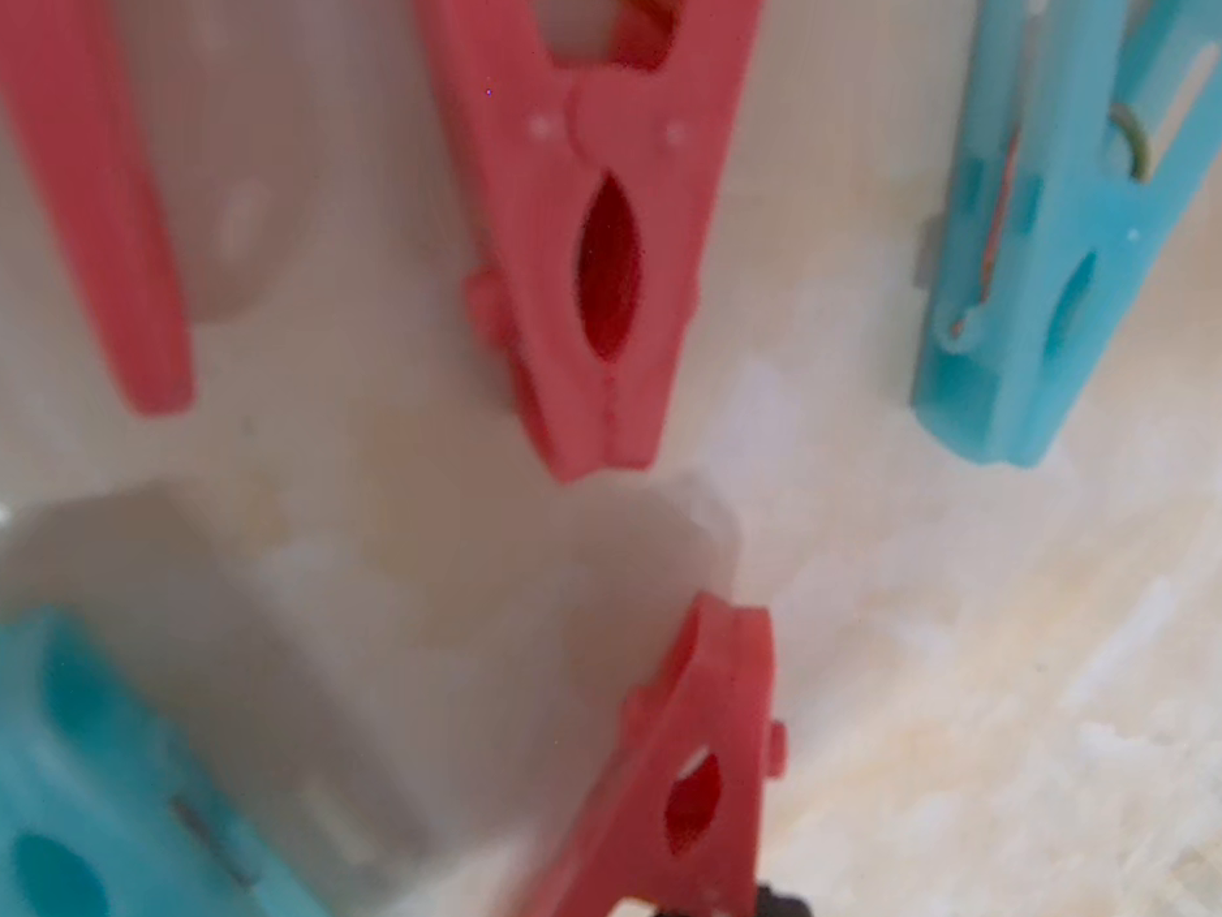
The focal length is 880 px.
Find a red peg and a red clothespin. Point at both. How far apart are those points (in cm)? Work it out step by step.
Red peg: pixel (662, 843), depth ≈ 8.7 cm
Red clothespin: pixel (593, 149), depth ≈ 5.7 cm
Difference in the image plane ≈ 5.4 cm
Depth difference = 8.7 − 5.7 = 3.0 cm
Distance = √(difference in the image plane² + depth difference²) = √(5.4² + 3.0²) = 6.2 cm
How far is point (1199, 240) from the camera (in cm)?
10.5
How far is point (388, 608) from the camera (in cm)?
7.7
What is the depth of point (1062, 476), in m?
0.112
